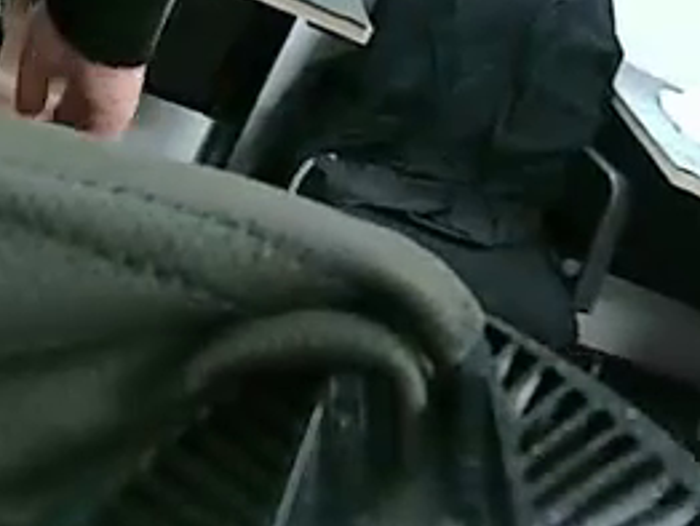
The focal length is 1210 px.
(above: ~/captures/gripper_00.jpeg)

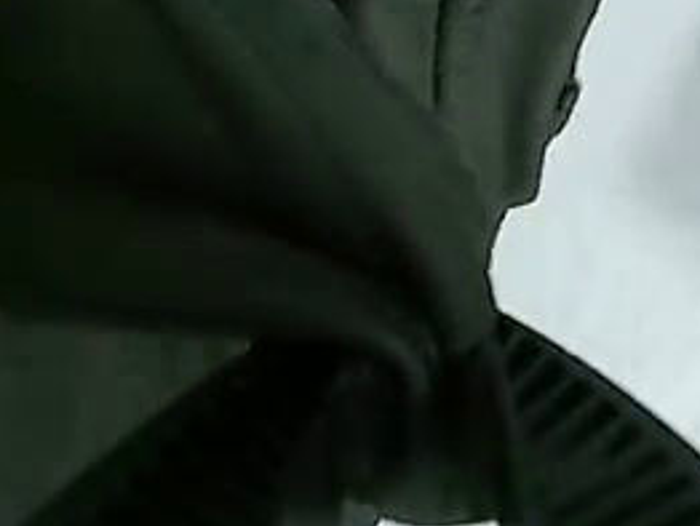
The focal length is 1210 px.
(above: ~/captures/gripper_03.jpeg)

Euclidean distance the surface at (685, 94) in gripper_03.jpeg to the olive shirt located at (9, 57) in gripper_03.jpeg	0.6 ft
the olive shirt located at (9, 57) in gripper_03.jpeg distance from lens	0.5 ft
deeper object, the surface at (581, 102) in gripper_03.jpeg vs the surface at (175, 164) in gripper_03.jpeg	the surface at (581, 102) in gripper_03.jpeg
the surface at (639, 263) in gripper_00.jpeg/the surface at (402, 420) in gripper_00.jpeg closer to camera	the surface at (402, 420) in gripper_00.jpeg
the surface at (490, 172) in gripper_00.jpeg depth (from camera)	7.3 ft
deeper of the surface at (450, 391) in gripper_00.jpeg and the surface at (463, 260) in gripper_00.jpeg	the surface at (463, 260) in gripper_00.jpeg
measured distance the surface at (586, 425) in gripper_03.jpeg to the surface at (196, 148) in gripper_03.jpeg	0.2 ft
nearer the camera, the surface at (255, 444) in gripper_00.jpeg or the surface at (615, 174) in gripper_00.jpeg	the surface at (255, 444) in gripper_00.jpeg
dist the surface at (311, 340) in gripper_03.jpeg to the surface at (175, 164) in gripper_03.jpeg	0.1 ft
